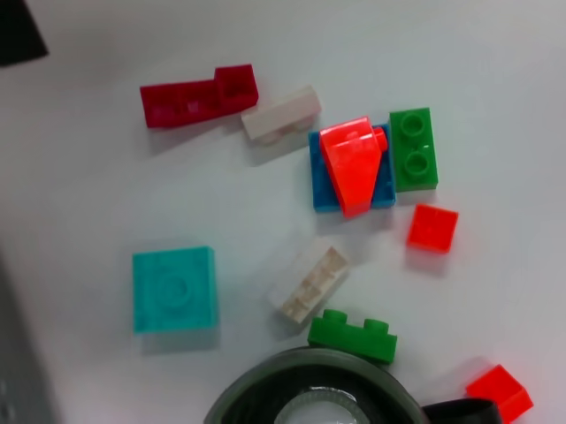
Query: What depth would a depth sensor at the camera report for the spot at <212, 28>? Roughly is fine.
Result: 24 centimetres.
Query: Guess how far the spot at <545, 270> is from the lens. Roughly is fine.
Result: 20 centimetres.
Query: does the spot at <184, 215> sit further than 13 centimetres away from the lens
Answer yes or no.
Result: Yes.
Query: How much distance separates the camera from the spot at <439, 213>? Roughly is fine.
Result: 20 centimetres.
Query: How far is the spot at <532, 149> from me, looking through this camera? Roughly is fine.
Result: 21 centimetres.
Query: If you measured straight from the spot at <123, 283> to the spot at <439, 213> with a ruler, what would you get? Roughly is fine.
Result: 13 centimetres.
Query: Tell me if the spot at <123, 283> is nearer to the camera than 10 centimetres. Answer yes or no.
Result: No.
